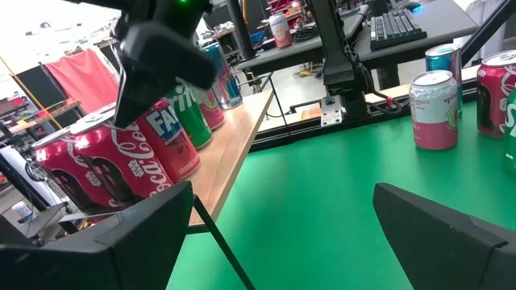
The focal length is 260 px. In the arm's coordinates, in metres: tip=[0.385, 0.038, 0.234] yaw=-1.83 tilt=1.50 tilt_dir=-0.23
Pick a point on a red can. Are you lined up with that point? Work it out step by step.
Red can: at (115, 150)
Going straight down, the gripper lands: below the image
Error right in the image ≈ -0.165 m
Error up in the image ≈ 0.148 m
Image right, in the arm's axes = (cos(yaw), sin(yaw)) = (cos(-1.83), sin(-1.83)) = (-0.256, -0.967)
Image up, in the arm's axes = (-sin(yaw), cos(yaw)) = (0.967, -0.256)
Move = error right × image right + error up × image up = -0.165 × (-0.256, -0.967) + 0.148 × (0.967, -0.256) = (0.185, 0.122) m
Goal = tip + move = (0.385, 0.038) + (0.185, 0.122) = (0.570, 0.160) m
Distance to move = √(0.185² + 0.122²) = 0.222 m
Lined up (within 0.02 m)? 0.222 ≥ 0.02, so no
